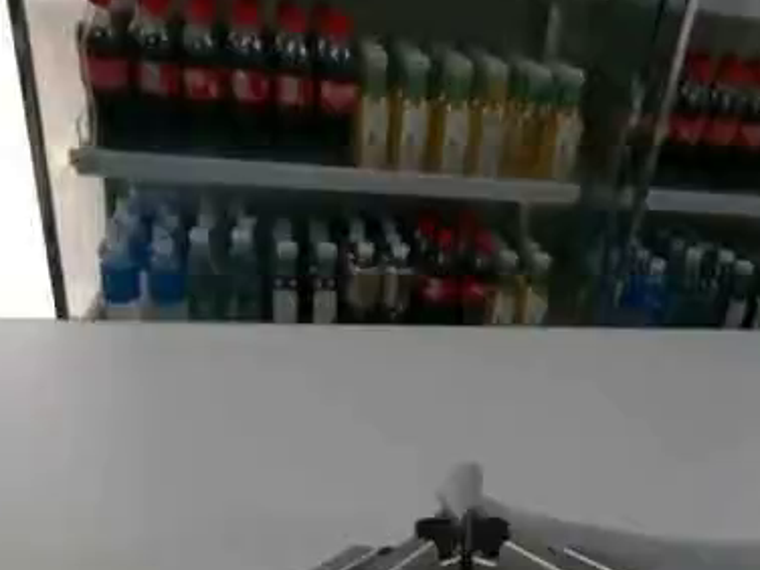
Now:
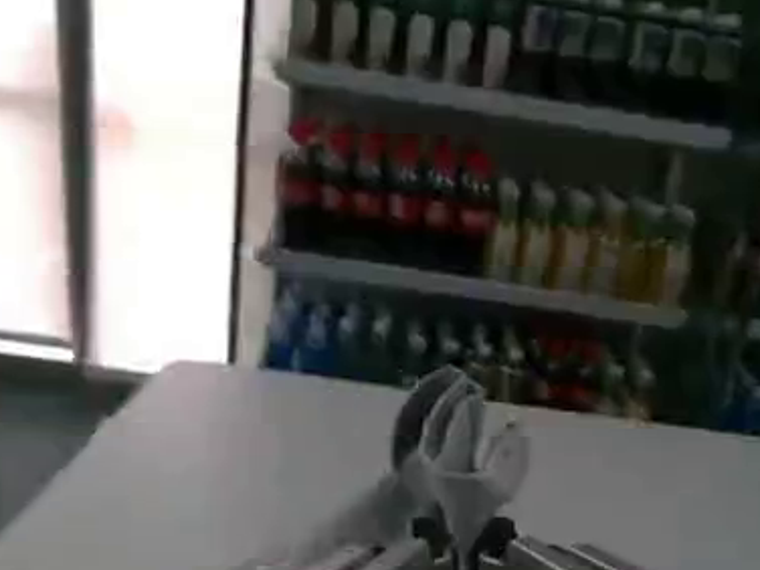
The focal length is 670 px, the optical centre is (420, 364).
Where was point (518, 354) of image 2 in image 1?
[403, 251]
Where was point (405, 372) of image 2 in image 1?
[277, 287]
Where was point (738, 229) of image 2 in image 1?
[633, 89]
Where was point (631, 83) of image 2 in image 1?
out of view
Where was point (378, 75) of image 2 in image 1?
out of view
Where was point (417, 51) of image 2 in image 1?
out of view
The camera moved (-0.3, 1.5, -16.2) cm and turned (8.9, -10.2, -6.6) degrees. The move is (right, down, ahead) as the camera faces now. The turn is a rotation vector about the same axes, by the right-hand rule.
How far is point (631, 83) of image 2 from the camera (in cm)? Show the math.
Match in image 1: out of view, so can't triangulate
Estimated depth ≈ 131.5 cm
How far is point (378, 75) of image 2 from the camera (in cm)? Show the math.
Match in image 1: out of view, so can't triangulate
Estimated depth ≈ 127.4 cm
